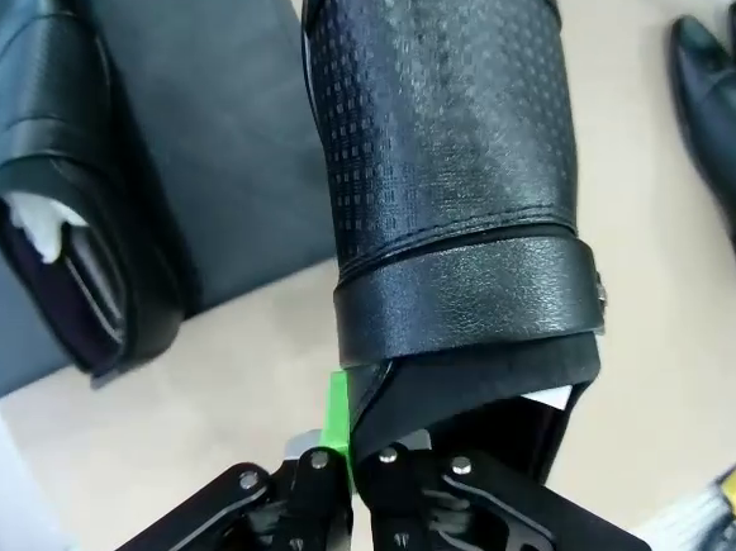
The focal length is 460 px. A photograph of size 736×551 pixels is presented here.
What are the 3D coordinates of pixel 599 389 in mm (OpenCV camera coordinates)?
(201, 99, 356)

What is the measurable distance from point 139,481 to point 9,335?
184 mm

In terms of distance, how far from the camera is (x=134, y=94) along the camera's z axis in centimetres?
24.6

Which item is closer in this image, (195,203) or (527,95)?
(527,95)

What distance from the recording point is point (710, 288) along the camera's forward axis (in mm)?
346

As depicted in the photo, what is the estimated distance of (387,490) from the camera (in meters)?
0.094

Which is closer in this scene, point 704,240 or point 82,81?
point 82,81

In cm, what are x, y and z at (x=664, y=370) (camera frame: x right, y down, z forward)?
(27.2, 8.7, 35.4)

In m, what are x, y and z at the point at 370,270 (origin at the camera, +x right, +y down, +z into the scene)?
(0.001, -0.001, 0.107)

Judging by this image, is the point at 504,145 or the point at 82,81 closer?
the point at 504,145

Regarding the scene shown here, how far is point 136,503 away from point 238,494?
0.383m

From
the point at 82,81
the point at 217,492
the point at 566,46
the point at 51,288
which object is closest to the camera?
the point at 217,492

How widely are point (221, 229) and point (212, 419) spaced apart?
0.177 meters

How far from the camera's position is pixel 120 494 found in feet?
1.211

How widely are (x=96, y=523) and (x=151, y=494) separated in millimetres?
96

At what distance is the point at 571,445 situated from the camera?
361 millimetres

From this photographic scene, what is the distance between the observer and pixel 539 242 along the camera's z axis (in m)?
0.097

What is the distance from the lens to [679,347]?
352mm

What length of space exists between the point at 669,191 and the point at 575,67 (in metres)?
0.135

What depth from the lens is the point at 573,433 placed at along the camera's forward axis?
1.180 ft

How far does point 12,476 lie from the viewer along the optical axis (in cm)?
38.1

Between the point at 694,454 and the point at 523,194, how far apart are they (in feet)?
1.473

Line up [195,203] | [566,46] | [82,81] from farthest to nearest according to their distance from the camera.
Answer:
[566,46]
[195,203]
[82,81]
